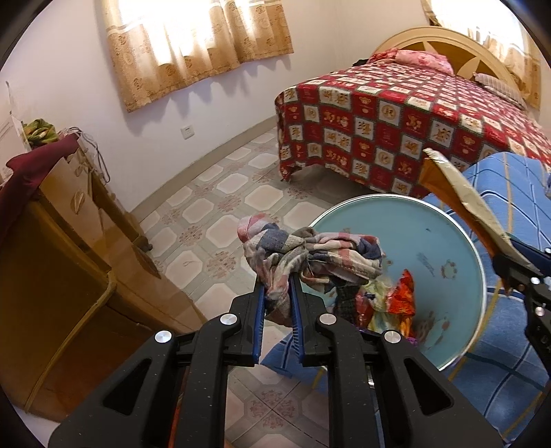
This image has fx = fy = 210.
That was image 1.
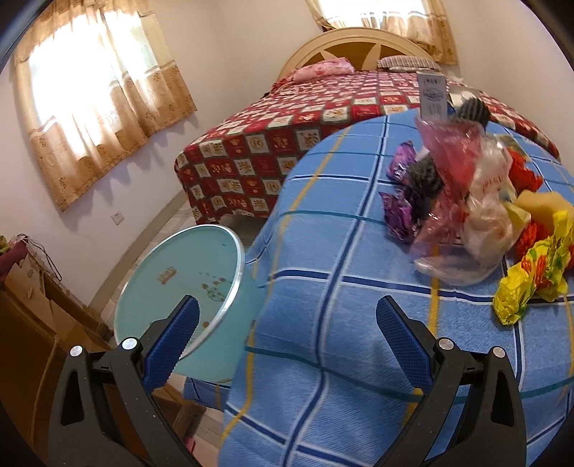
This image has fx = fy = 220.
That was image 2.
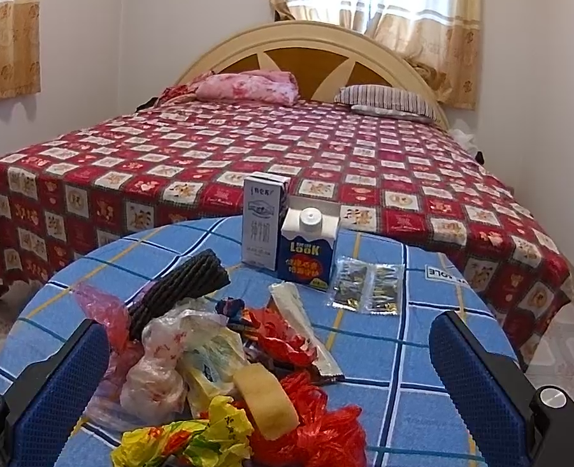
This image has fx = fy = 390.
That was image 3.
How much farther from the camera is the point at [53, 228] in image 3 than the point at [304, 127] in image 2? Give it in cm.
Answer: 31.1
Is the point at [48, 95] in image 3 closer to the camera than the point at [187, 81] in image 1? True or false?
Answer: false
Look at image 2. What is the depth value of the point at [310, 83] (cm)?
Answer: 163.8
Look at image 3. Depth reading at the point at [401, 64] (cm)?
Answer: 240.2
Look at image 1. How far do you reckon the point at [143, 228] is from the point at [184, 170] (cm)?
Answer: 52.5
